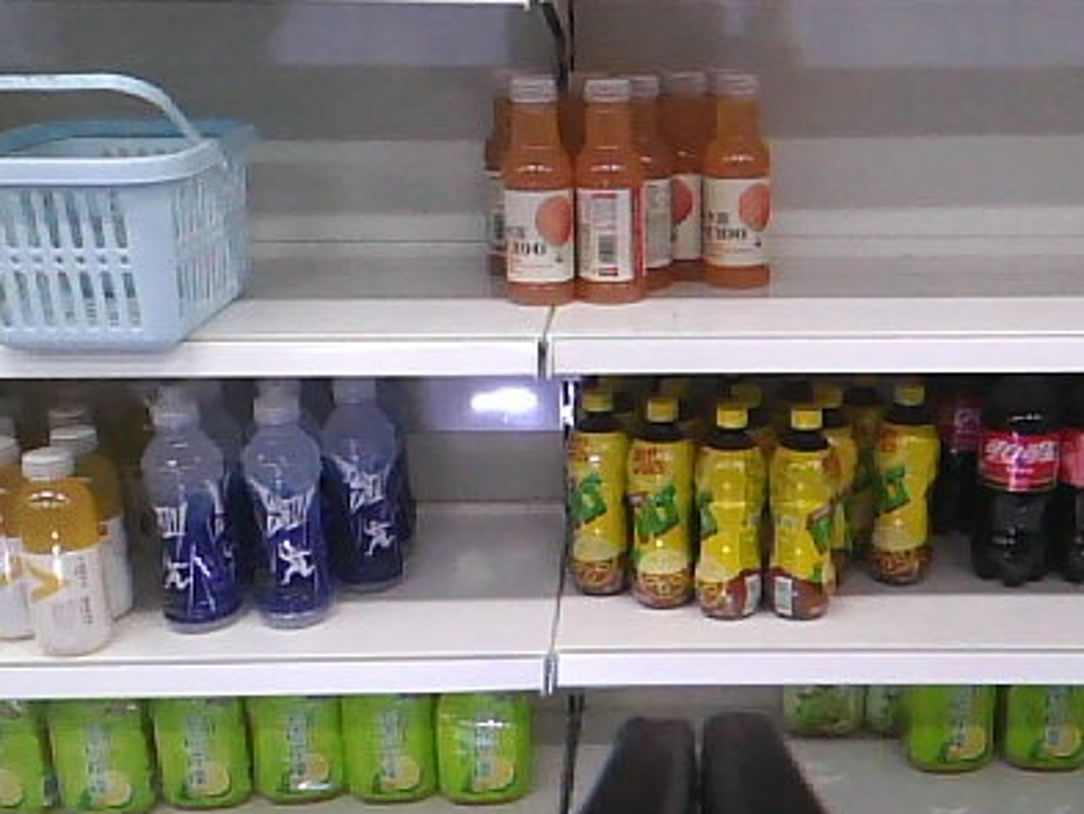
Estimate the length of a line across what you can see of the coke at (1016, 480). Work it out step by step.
Real size ≈ 7.4 cm
Opposite edges: (976, 477), (1053, 484)
Size in the image = sqrt((1053 - 976)^2 + (484 - 477)^2) = 77 px
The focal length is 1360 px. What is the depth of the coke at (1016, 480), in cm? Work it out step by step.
Depth = focal length * real size / size in the image = 1360 * 7.4 / 77 = 130.7 cm
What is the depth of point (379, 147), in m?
1.42
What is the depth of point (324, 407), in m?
1.35
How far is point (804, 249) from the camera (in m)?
1.46
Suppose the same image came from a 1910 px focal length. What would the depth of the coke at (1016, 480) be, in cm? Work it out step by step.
Depth = focal length * real size / size in the image = 1910 * 7.4 / 77 = 183.6 cm
